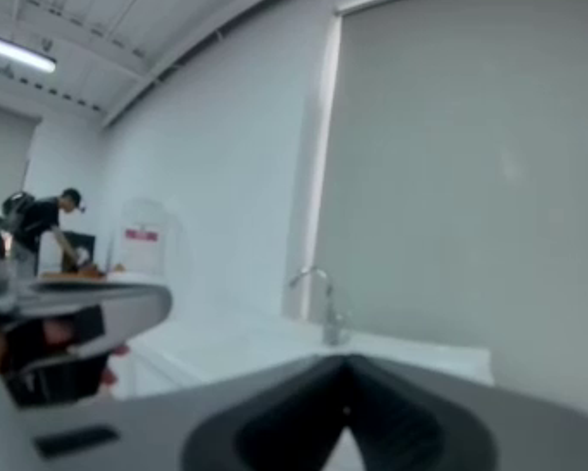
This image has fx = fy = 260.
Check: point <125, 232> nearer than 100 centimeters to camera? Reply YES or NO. NO
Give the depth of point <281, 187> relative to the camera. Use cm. 112.4 centimeters
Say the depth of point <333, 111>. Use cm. 121.7 centimeters
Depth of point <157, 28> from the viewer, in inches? 75.9 inches
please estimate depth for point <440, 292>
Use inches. 32.5 inches
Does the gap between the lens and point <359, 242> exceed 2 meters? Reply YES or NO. NO
